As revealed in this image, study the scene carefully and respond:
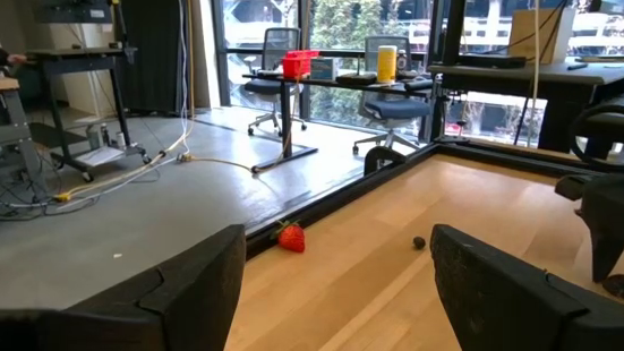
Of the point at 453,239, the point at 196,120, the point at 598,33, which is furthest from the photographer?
the point at 196,120

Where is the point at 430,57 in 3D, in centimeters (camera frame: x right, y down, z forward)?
(104.8, -104.5, 325.5)

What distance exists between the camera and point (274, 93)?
11.042 feet

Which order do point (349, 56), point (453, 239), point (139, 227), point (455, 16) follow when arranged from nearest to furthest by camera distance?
point (453, 239)
point (455, 16)
point (139, 227)
point (349, 56)

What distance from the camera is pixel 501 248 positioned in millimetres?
446

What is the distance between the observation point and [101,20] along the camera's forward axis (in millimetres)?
2518

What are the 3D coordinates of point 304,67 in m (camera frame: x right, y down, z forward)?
(-0.054, -0.715, 2.435)

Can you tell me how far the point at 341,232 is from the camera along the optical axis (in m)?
0.47

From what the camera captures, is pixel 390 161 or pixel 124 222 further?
pixel 124 222

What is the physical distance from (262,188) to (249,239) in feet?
6.99

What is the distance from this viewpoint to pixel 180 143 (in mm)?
3418

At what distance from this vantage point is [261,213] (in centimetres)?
218.4

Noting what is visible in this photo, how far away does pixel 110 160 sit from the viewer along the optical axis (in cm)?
265.6

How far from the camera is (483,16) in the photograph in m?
2.96

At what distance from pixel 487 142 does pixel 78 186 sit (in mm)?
2596

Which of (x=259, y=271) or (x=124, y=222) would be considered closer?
(x=259, y=271)

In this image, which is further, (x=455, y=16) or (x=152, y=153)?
(x=152, y=153)

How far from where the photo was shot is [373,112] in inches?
123.48

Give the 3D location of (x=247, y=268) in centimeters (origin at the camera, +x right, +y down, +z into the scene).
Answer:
(-7.0, 10.1, 39.4)

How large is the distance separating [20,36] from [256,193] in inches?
129.94

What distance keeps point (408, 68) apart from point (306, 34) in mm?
1496

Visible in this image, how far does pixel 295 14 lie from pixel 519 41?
10.260 ft

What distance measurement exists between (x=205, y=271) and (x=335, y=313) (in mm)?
284
